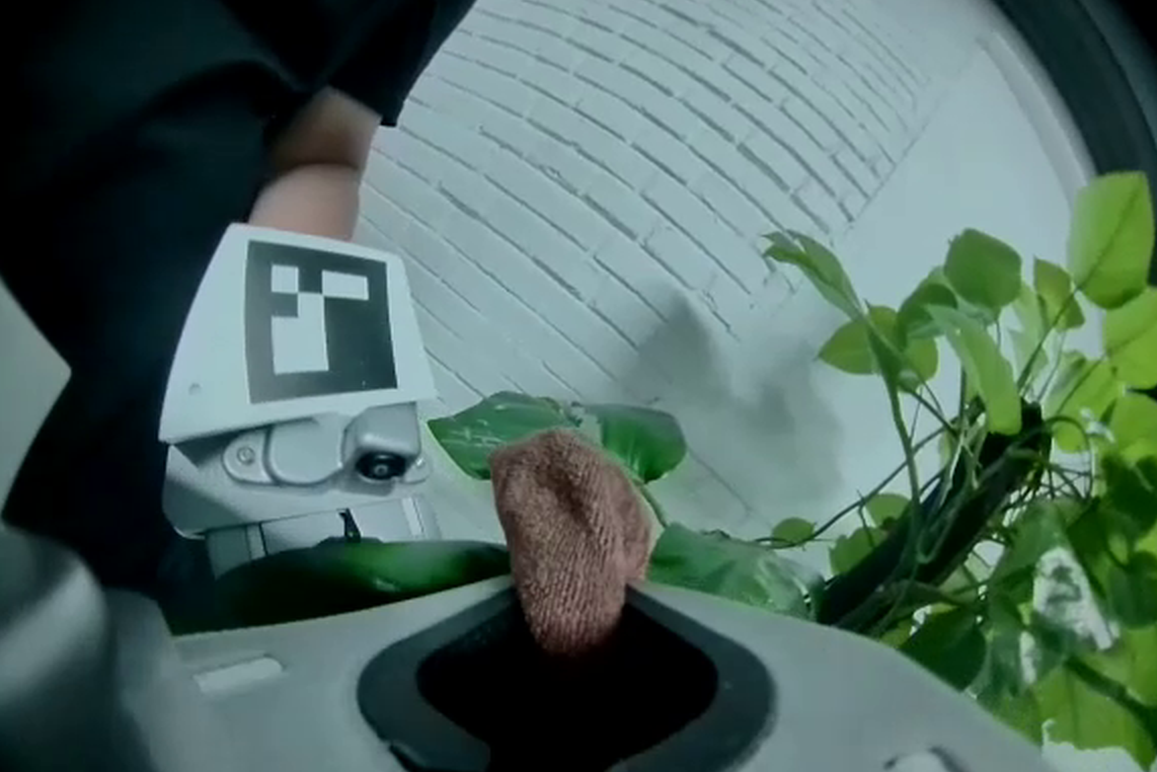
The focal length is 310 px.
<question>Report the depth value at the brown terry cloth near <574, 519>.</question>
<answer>9 cm</answer>
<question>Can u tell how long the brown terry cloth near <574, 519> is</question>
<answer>7 cm</answer>
